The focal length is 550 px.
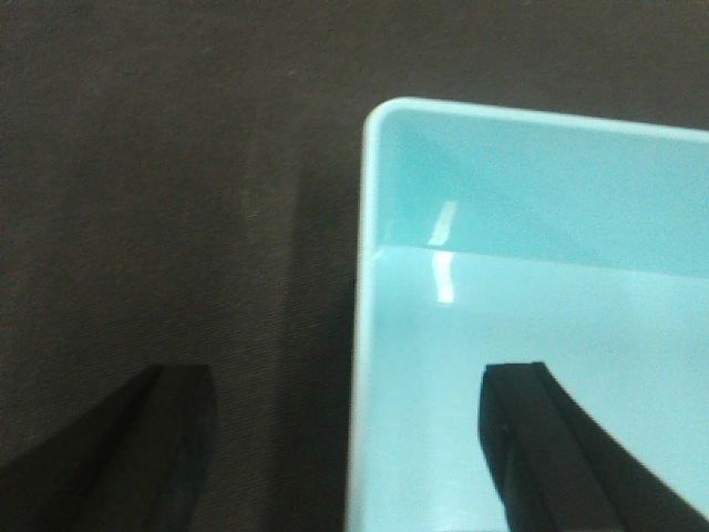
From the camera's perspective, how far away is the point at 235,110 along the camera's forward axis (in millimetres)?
309

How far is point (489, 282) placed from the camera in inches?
11.13

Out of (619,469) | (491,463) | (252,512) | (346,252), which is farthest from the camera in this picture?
(346,252)

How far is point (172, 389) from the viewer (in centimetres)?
9.8

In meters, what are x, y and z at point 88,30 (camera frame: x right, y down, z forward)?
(-0.148, -0.126, 0.327)

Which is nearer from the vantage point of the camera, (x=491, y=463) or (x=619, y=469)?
(x=619, y=469)

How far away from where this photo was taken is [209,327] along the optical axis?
0.836 ft

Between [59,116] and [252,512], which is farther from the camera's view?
[59,116]

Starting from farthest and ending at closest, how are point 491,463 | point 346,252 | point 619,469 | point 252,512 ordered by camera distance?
point 346,252
point 252,512
point 491,463
point 619,469

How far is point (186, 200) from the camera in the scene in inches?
11.08

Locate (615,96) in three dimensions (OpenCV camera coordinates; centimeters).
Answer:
(16.7, -8.8, 33.3)

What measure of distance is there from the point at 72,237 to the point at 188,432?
0.704 ft

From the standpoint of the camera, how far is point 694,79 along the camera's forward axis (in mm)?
348

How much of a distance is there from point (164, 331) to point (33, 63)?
0.587ft

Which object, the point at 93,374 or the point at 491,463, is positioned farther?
the point at 93,374

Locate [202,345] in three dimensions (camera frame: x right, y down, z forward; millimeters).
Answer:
(-63, 47, 252)

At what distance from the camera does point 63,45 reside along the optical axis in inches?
12.59

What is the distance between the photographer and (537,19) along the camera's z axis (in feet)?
1.180

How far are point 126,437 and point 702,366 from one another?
0.948ft

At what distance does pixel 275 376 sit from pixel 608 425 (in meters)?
0.157

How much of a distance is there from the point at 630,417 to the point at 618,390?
0.013m

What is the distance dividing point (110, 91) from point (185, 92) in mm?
41

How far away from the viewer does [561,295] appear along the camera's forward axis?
28.3 centimetres
